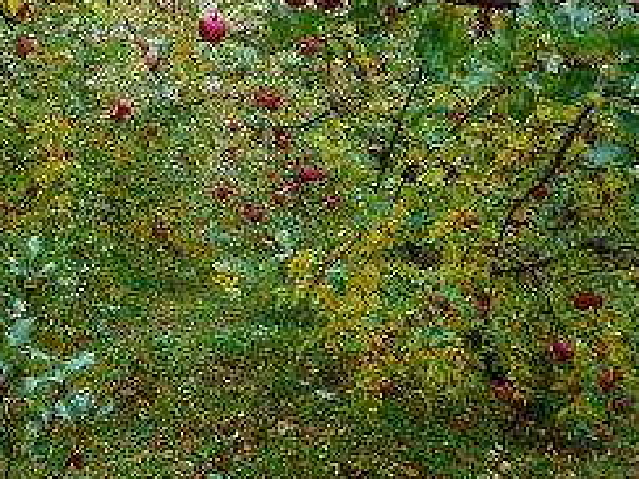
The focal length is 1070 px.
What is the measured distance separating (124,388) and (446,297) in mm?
5452

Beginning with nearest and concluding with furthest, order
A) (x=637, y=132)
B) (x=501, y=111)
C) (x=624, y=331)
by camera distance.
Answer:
(x=637, y=132)
(x=501, y=111)
(x=624, y=331)

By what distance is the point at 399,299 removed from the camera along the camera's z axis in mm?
5732

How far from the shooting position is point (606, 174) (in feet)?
17.2

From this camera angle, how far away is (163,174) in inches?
400

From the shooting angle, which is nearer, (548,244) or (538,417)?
(548,244)

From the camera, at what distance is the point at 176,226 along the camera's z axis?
998 cm

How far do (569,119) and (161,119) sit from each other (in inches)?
171

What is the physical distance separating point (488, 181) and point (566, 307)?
2034mm

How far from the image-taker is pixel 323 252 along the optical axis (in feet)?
18.8

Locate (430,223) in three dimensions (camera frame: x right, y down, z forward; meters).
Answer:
(0.51, -0.08, 5.14)

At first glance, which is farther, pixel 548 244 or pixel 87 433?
pixel 548 244

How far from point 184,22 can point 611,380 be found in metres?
4.09

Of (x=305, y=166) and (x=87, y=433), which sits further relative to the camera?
(x=305, y=166)

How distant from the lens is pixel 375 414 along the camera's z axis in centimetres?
1028

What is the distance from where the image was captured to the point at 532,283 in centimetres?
627

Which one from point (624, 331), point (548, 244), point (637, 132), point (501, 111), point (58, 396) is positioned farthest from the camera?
point (624, 331)

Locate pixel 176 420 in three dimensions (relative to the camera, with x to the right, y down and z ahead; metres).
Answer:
(-1.35, 1.69, 10.12)

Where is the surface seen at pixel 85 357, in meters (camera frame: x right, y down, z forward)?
(-0.45, 0.23, 2.04)

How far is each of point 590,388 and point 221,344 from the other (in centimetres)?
590

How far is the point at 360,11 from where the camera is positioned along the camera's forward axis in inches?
75.1

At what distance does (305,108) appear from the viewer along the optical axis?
8311 millimetres

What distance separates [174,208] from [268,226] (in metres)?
2.23
